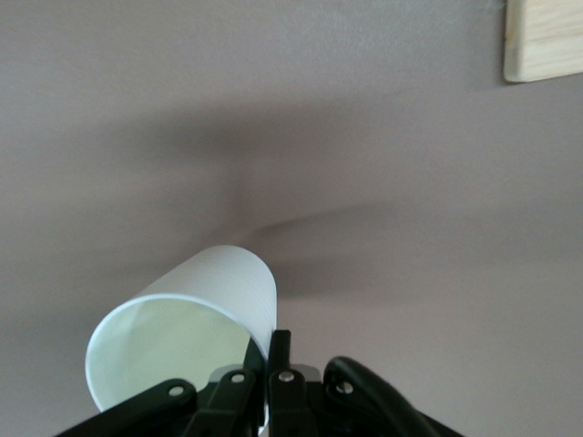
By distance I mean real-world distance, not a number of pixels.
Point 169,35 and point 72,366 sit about 257 mm from each other.
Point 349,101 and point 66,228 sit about 196 mm from each other.
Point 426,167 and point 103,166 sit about 193 mm from each other.
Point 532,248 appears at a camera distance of 222 mm.
